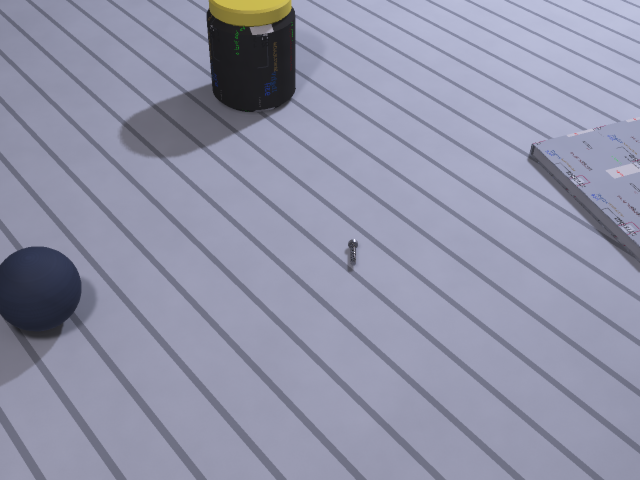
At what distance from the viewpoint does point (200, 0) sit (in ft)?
3.062

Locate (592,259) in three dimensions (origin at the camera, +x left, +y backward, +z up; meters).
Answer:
(-0.206, -0.618, -0.015)

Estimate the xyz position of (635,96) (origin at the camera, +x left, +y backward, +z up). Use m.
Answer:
(-0.306, -0.793, 0.139)

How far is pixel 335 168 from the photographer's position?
699 millimetres

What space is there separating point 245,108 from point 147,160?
108mm

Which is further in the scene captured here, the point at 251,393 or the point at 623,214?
the point at 623,214

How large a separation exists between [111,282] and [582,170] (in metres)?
0.390

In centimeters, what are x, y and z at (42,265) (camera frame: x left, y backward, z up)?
(17.9, -52.7, -1.6)

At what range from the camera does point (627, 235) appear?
2.039ft

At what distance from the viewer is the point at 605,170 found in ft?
2.236

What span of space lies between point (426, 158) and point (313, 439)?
30.5cm

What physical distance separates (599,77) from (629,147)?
13.9cm

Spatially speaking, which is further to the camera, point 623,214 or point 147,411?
point 623,214

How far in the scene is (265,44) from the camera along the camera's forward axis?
2.337 ft

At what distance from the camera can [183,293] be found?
586 mm

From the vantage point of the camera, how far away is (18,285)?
0.519 metres

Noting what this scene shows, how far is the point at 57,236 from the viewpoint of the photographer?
2.065 feet

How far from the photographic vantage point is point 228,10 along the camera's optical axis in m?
0.696

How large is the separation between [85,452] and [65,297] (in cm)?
10.3

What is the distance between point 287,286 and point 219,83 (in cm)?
24.7

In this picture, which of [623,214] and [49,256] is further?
[623,214]
